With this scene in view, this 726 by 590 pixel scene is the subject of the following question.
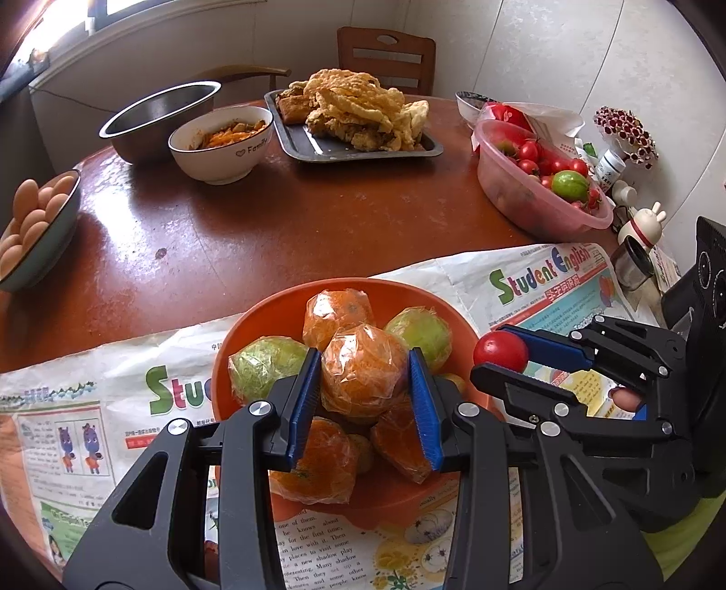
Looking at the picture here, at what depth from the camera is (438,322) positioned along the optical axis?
0.15 meters

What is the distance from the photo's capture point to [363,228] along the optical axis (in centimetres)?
24.1

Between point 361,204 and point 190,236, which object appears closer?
point 190,236

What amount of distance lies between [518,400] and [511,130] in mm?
377

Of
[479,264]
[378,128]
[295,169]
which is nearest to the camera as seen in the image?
[479,264]

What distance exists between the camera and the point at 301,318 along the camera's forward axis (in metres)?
0.17

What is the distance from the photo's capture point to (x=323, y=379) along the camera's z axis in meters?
0.11

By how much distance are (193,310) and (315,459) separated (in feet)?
0.46

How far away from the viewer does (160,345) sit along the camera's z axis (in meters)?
0.15

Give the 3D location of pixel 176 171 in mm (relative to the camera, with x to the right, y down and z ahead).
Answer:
(-226, -145, 262)

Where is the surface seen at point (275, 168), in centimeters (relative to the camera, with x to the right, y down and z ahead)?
(-9.6, -13.6, 27.9)

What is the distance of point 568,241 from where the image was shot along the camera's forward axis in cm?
26.4

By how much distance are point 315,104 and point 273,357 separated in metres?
0.36

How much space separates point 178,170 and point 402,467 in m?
0.37

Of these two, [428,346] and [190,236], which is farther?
[190,236]

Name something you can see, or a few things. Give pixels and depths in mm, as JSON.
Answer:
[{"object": "wrapped orange", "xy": [363, 368], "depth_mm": 106}]

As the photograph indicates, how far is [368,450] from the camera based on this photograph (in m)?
0.12

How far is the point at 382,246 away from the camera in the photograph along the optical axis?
23.2 cm
